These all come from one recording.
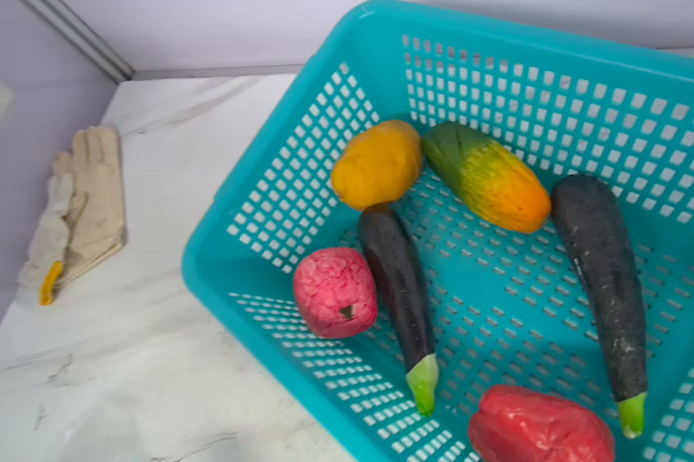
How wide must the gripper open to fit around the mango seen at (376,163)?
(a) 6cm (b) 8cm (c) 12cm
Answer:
b
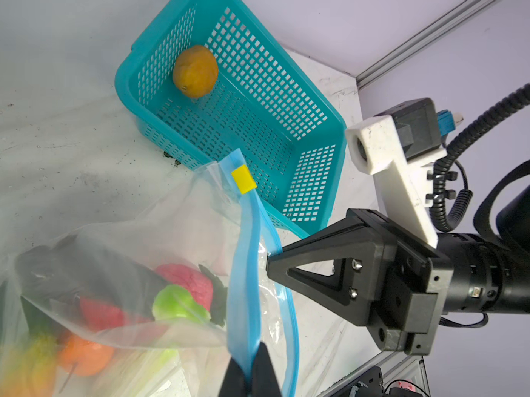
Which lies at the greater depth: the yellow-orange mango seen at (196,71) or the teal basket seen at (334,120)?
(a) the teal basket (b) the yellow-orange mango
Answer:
a
